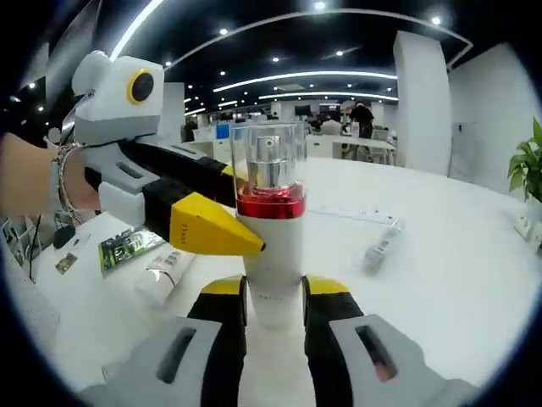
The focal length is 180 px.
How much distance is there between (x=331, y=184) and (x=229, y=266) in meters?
0.39

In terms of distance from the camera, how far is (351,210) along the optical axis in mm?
355

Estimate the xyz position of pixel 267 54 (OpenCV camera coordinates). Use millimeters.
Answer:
(-163, -3226, 3028)

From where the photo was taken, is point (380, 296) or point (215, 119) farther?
point (215, 119)

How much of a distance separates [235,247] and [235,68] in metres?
5.07

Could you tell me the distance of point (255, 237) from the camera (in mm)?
88

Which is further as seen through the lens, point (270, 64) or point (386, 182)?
point (270, 64)

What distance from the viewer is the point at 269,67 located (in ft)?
12.12

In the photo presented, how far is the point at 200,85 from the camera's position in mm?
4448

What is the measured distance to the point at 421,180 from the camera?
22.05 inches

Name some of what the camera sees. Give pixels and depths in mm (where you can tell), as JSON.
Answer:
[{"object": "white table", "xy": [457, 280]}, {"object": "white tube", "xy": [166, 275], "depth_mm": 159}, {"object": "small tube", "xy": [381, 246], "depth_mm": 192}, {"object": "green sachet", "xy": [127, 246], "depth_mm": 236}]

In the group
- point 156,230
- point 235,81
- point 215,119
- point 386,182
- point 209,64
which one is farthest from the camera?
point 215,119

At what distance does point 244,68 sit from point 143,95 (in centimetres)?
498.4

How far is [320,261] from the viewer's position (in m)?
0.23

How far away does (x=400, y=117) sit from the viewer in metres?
1.95

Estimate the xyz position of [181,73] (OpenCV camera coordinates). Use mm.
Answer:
(-2470, -3364, 3412)

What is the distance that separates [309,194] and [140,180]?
0.40 metres

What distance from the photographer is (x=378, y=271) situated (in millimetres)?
194
